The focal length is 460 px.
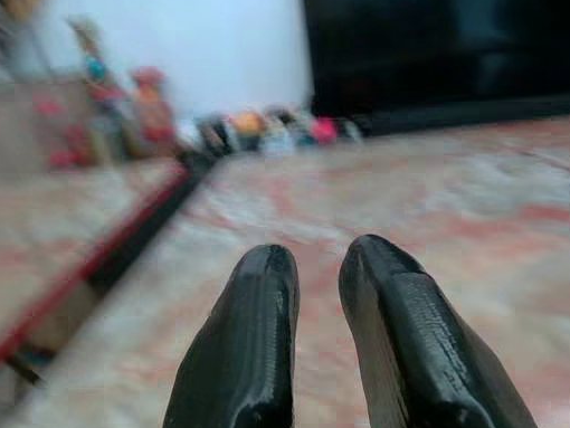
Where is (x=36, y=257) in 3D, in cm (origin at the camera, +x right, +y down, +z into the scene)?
(-33.6, 5.9, 60.5)

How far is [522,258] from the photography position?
42.3 centimetres

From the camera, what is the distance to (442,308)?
6.8 cm

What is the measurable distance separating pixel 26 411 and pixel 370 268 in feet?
1.196

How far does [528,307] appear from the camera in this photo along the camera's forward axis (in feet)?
1.171

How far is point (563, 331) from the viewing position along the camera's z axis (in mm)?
328

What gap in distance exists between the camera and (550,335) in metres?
0.325

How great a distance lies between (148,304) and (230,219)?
0.198 meters

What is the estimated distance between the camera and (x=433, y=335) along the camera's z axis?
0.063 meters

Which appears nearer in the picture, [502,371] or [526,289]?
[502,371]

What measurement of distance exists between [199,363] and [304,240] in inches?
18.14

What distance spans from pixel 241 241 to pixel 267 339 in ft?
1.599

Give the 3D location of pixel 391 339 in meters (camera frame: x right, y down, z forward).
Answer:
(0.016, 0.018, 0.065)

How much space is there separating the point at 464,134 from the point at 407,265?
0.879 metres

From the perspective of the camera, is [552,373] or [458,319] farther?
[552,373]

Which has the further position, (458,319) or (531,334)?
(531,334)

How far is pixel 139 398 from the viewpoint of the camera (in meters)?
0.333

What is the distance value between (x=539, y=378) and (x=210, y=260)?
343 millimetres

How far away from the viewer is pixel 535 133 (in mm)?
837

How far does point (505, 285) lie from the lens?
38.9 cm

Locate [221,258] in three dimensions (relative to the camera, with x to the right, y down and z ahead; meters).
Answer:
(-0.073, 0.052, 0.518)

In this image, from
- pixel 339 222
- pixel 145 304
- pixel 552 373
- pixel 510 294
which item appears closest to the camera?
pixel 552 373

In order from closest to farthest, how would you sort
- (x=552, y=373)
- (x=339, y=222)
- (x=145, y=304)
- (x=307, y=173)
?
(x=552, y=373) < (x=145, y=304) < (x=339, y=222) < (x=307, y=173)
